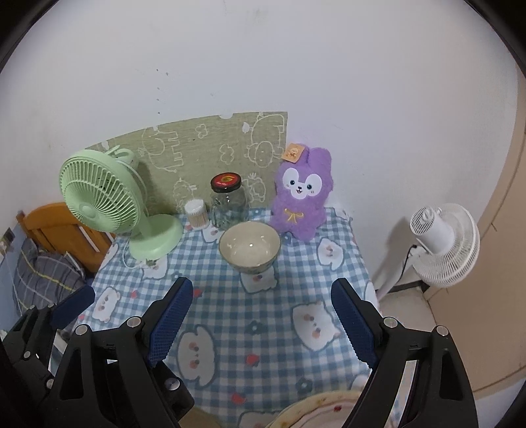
The purple plush toy measures 0.119 m across.
The real-world length of the purple plush toy comes to approximately 0.209 m.
From the viewpoint of this photo, the yellow bow is 0.461 m away.
distance from the beige bowl located at <249, 246> to the purple plush toy located at <304, 183> is roughly 0.184 m
The range from the camera to the purple plush toy is 0.433 m.
